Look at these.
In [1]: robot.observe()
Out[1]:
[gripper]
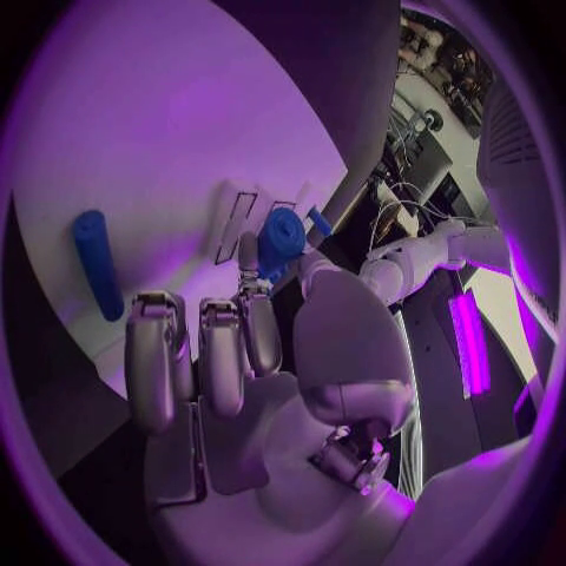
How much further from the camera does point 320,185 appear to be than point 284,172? 8.4 cm
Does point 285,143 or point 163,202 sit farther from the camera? Point 285,143
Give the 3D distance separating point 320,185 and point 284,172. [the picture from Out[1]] 10.7 cm
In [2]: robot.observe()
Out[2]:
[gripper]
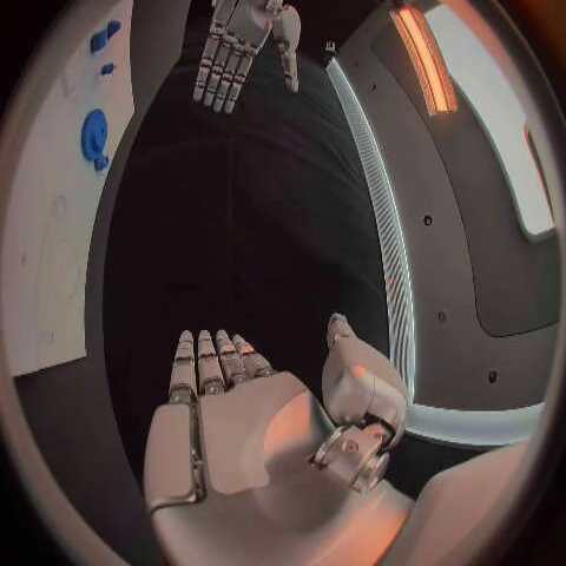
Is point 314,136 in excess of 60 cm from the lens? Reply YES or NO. YES
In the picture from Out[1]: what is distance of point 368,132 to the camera 21.7 cm
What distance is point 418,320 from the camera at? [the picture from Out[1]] 199.1 cm
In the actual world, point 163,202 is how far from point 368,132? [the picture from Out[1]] 33.0 cm
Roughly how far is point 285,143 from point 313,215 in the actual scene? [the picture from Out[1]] 13.4 cm
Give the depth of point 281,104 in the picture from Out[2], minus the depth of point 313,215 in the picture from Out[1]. 74.6 cm
